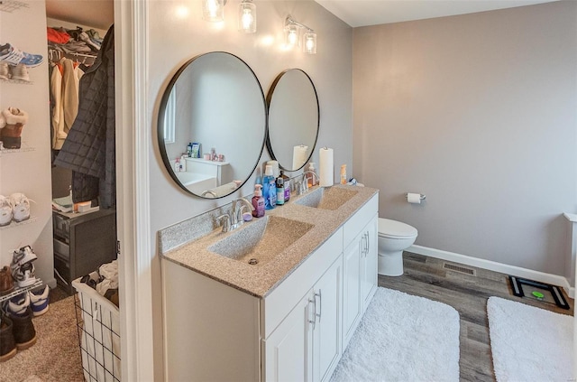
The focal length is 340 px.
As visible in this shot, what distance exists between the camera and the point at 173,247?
1.46 meters

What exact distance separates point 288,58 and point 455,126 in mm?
1758

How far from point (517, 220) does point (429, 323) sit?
138cm

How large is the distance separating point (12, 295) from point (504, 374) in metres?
2.95

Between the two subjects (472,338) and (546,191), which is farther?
(546,191)

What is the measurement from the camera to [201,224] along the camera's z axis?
161cm

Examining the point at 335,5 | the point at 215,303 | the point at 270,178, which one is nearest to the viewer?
the point at 215,303

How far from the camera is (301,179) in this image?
2.56 meters

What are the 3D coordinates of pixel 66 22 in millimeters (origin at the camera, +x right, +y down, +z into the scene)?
(-1925, -1460, 2936)

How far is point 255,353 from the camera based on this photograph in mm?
1193

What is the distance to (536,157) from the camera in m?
2.80

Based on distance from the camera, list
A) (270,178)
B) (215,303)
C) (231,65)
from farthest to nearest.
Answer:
(270,178)
(231,65)
(215,303)

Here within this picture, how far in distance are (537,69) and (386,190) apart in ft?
5.21

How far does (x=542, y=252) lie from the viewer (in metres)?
2.89

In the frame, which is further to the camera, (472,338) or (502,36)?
(502,36)

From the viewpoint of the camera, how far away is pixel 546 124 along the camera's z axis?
273cm

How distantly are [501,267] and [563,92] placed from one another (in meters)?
1.54

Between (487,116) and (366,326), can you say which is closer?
(366,326)

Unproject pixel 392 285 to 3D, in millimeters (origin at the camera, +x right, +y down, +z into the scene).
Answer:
(873, 794, 2842)

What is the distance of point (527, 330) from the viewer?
7.27ft

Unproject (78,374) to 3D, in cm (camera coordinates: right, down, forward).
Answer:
(-114, 99, 184)

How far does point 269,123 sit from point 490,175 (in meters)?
2.13

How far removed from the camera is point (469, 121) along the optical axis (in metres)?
3.03
